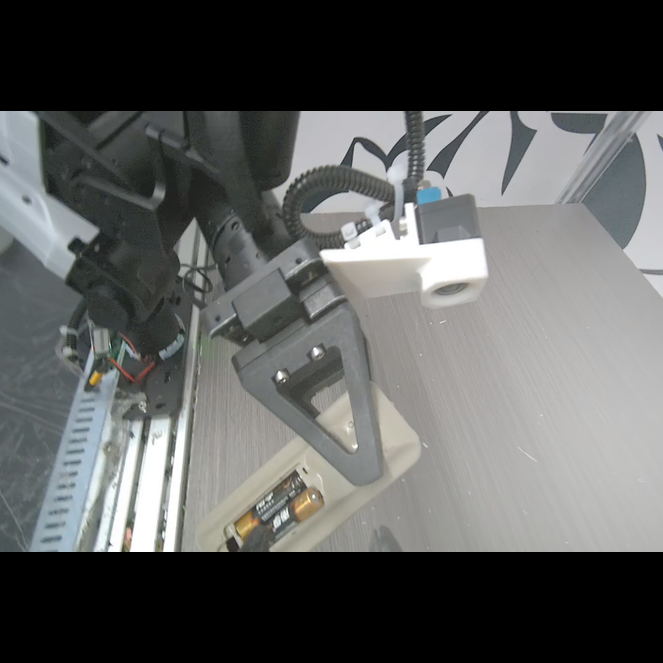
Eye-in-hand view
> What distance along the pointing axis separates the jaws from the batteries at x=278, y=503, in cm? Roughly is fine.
5 centimeters
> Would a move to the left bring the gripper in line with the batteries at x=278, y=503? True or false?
True
